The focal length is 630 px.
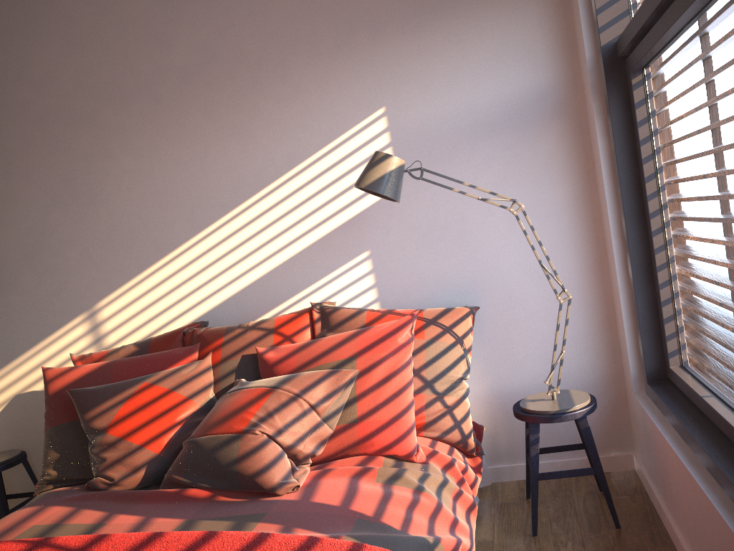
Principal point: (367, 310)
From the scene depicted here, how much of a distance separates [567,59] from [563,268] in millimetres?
915

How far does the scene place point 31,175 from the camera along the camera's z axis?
339 centimetres

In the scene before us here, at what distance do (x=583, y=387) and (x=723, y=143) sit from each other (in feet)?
4.91

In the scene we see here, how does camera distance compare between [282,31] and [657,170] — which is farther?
[282,31]

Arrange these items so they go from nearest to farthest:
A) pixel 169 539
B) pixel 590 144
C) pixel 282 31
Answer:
pixel 169 539, pixel 590 144, pixel 282 31

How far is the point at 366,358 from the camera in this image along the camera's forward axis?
8.16ft

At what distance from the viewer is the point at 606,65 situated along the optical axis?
8.26ft

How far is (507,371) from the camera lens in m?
3.03

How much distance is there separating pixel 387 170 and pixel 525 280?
0.93 m

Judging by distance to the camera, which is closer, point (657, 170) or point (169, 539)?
point (169, 539)

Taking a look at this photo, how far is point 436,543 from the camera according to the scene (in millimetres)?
1830

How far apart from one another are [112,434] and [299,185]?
1.42 meters

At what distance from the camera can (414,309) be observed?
2904 mm

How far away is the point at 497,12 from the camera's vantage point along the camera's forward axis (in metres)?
2.80

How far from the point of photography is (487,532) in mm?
2635

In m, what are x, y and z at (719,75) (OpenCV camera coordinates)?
(0.92, -0.61, 1.66)

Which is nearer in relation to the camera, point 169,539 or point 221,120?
point 169,539

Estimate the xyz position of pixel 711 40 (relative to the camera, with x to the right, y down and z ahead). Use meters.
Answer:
(0.91, -0.71, 1.68)

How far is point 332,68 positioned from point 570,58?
1069 mm

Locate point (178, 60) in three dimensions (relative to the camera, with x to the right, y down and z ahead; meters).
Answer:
(-0.93, -1.23, 3.13)

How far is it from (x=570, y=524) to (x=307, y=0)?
8.50 feet

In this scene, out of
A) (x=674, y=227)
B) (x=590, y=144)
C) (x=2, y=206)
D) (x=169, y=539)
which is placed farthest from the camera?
(x=2, y=206)

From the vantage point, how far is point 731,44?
5.09ft
